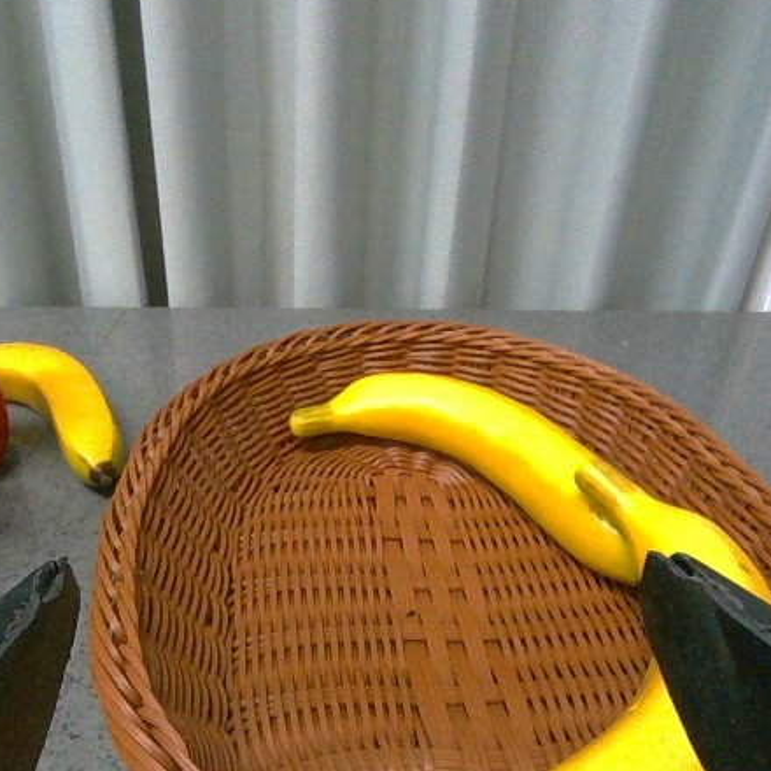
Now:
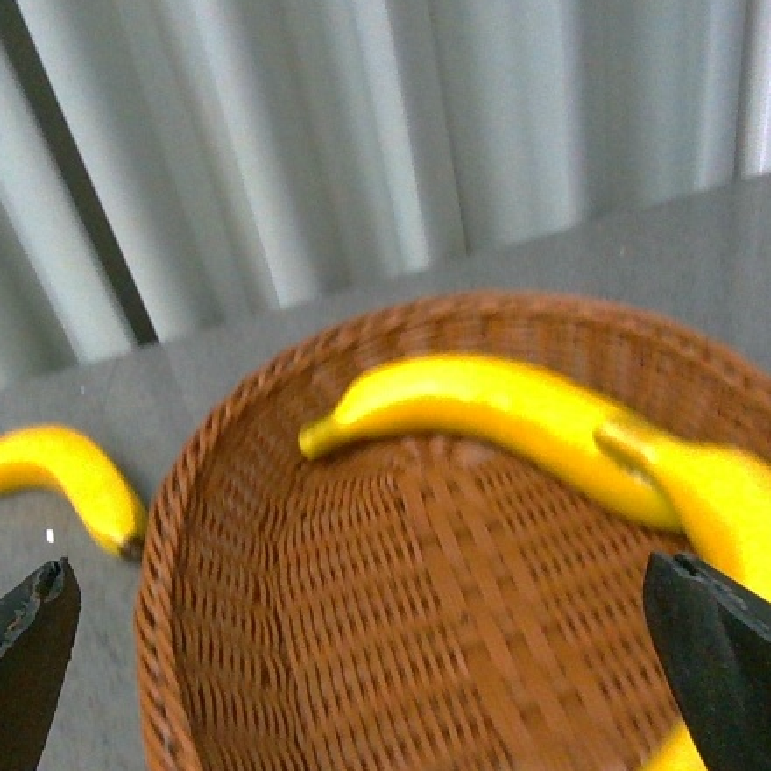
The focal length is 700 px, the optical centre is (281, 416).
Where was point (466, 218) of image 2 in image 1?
[489, 276]
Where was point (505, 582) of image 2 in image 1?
[456, 592]
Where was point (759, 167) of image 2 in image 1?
[764, 305]
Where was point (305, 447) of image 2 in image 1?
[296, 425]
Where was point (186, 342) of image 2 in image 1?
[195, 313]
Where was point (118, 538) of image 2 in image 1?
[91, 462]
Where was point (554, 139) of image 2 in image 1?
[589, 225]
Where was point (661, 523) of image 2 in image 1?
[615, 571]
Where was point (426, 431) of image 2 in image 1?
[412, 443]
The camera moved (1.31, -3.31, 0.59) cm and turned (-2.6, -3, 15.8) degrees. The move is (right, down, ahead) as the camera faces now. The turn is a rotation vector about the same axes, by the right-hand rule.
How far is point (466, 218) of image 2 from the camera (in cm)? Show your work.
Match in image 1: (489, 276)
Lens distortion: small
With the camera's turn undone = (489, 276) rotated by (2.6, 3, -15.8) degrees = (480, 182)
Shift in y = 182 − 218 = -36 px
Pixels from centre = 182 − 416 = -234 px
Depth = (focal length × move down − pixels from centre × move ahead) / shift = (700 × (-3.31) − (-234) × 0.59) / (-36) = (-2317 − (-138.06)) / (-36) = -2178.94 / (-36) = 60.5 cm
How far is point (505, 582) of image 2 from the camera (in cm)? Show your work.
Match in image 1: (456, 592)
Lens distortion: small
With the camera's turn undone = (456, 592) rotated by (2.6, 3, -15.8) degrees = (531, 502)
Shift in y = 502 − 582 = -80 px
Pixels from centre = 502 − 416 = 86 px
Depth = (focal length × move down − pixels from centre × move ahead) / shift = (700 × (-3.31) − 86 × 0.59) / (-80) = (-2317 − 50.74) / (-80) = -2367.74 / (-80) = 29.6 cm
